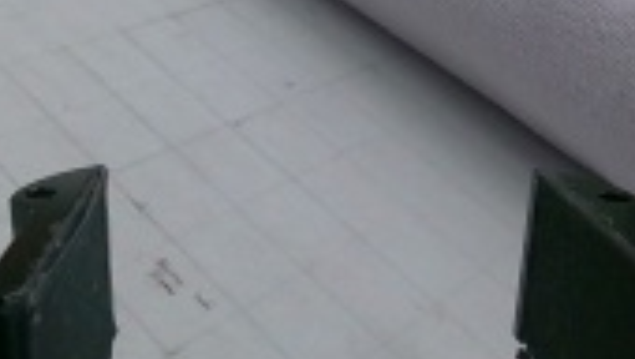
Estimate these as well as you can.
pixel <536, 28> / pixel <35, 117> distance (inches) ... 5.2
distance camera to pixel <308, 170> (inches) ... 8.2
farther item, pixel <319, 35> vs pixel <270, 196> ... pixel <319, 35>
